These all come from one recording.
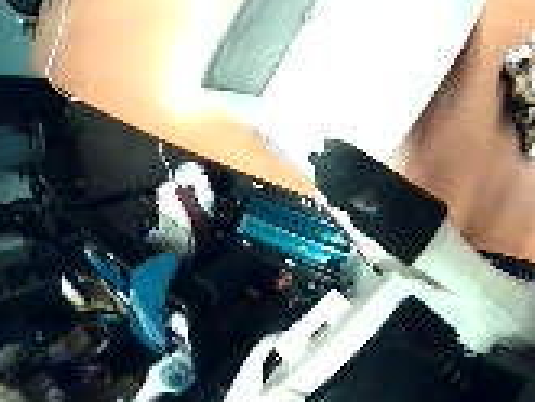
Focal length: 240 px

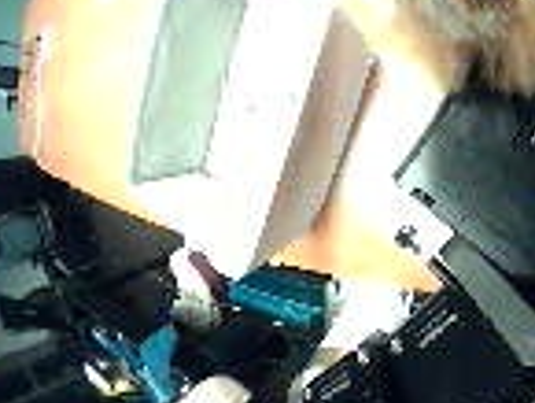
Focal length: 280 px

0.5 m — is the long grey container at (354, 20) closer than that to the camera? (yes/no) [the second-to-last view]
yes
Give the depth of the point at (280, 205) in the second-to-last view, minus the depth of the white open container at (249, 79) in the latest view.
0.094 m
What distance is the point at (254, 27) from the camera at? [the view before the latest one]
0.268 m
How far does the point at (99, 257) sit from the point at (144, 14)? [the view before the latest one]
0.702 m
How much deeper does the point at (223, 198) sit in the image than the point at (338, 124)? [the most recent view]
0.138 m
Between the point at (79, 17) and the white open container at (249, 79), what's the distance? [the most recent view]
0.899 m
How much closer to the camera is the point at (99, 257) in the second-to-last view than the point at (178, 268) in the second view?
0.770 m
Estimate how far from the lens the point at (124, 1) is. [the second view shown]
0.583 m
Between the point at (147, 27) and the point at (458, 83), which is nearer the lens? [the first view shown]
the point at (458, 83)
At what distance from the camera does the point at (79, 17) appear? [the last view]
0.768 m
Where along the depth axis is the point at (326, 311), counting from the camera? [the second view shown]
0.489 m
